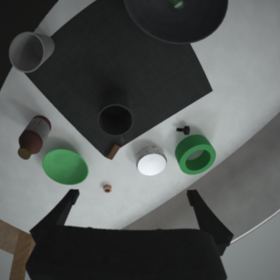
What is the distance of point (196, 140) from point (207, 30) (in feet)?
0.915

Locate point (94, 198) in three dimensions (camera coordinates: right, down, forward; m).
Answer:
(-0.159, 0.203, 0.599)

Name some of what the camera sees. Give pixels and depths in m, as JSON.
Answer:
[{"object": "bowl", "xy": [65, 167], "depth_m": 0.501}, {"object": "bottle", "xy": [33, 137], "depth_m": 0.343}, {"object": "block", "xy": [113, 151], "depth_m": 0.480}, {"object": "bolt", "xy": [184, 130], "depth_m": 0.462}, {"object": "nut", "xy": [107, 189], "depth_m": 0.576}, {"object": "can", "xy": [150, 160], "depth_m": 0.481}]

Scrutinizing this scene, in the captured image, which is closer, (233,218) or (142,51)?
(142,51)

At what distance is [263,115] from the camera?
0.484 meters

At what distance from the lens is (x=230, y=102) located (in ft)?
1.471

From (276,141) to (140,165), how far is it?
1.734 feet

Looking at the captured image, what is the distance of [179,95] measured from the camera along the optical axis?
1.389ft

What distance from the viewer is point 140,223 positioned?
0.861 m

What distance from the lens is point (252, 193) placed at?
546 millimetres

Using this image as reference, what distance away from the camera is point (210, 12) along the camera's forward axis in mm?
286

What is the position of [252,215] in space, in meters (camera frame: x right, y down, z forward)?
(0.375, 0.254, 0.500)

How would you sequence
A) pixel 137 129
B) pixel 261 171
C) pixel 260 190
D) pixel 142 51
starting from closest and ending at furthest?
1. pixel 142 51
2. pixel 137 129
3. pixel 260 190
4. pixel 261 171

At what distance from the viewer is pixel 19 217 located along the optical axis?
2.101 ft

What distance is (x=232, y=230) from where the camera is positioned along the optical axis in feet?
1.717

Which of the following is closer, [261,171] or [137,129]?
[137,129]

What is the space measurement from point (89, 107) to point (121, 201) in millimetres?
361

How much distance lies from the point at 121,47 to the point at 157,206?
0.550 metres
